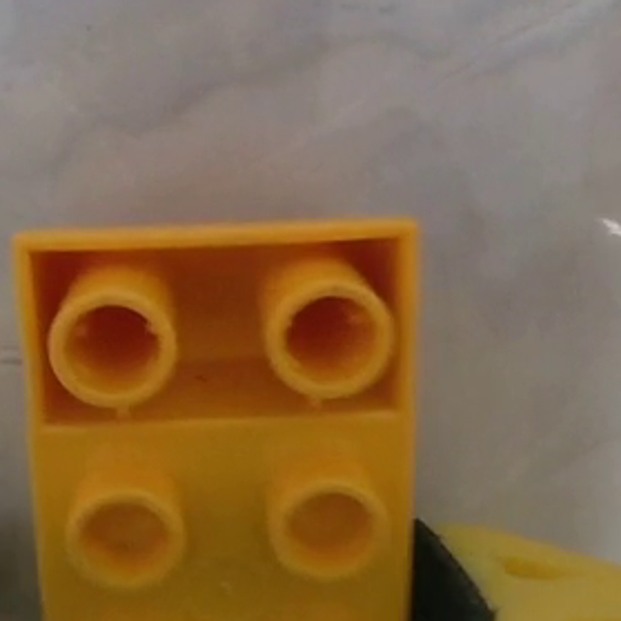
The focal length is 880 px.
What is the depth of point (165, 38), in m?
0.081
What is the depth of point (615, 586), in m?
0.072
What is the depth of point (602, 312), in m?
0.089
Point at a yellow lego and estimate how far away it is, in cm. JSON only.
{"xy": [219, 368], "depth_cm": 7.2}
